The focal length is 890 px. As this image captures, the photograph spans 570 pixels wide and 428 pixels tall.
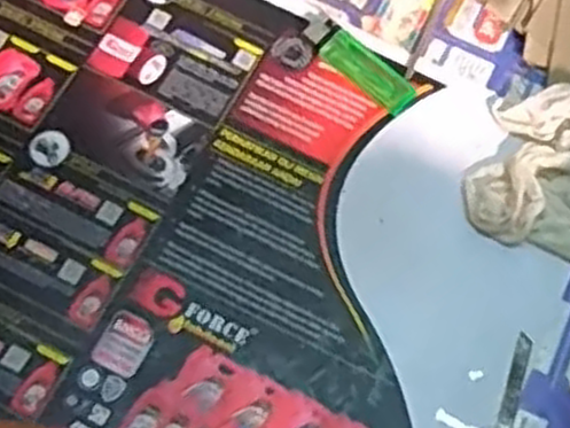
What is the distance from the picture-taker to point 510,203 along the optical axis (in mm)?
525

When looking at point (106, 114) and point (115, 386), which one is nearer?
point (115, 386)

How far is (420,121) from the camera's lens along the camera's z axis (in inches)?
21.97

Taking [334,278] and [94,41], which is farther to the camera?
[94,41]

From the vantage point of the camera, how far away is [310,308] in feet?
1.710

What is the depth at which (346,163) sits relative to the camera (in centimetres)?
54.9

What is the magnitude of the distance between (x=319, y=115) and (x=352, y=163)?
4.0 centimetres

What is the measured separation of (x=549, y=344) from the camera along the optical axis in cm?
51.3

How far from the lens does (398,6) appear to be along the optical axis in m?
0.589

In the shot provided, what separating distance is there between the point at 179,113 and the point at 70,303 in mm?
134

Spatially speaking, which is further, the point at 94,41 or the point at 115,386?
the point at 94,41

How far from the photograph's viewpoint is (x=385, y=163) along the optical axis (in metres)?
0.549

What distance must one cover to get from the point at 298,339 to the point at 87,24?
0.248m

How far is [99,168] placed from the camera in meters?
0.550

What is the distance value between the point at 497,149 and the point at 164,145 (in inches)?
8.18

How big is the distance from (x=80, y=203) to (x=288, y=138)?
13.2 cm

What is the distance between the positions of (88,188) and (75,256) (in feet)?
0.141

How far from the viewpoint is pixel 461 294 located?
525mm

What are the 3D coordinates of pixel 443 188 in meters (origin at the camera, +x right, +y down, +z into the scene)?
(0.098, -0.016, 0.543)

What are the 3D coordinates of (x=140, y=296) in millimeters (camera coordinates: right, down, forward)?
(-83, 48, 522)

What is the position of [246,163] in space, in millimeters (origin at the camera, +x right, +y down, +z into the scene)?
(-24, -31, 554)
